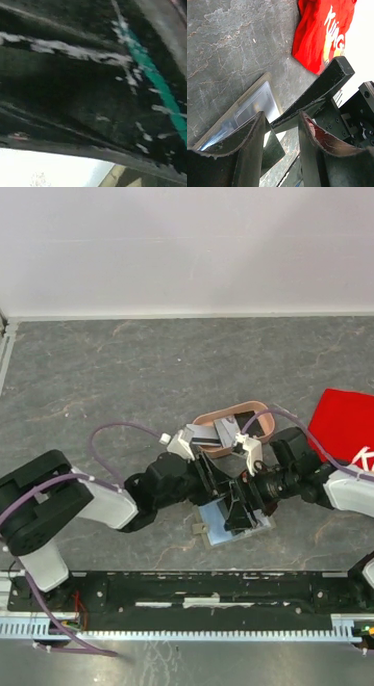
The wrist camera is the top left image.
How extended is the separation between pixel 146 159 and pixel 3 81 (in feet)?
0.109

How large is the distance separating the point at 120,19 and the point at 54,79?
0.060ft

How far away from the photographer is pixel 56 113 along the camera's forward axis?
8.2 centimetres

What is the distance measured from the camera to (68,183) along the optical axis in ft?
0.630

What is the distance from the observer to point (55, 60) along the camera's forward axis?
76 millimetres

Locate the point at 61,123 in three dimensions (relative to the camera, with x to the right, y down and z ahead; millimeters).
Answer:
(-7, 6, 83)

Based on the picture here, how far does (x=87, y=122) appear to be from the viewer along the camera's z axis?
8.2 centimetres

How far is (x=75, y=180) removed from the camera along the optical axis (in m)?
0.185

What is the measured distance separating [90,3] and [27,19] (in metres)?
0.012

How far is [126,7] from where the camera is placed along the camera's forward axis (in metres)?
0.067

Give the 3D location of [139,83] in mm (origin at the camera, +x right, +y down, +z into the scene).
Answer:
(8, -2, 74)

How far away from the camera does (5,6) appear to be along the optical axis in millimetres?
72

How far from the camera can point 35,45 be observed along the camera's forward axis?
7.0 cm

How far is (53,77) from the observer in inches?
3.08

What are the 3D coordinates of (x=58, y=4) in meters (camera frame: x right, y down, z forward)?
(-0.006, -0.015, 0.070)
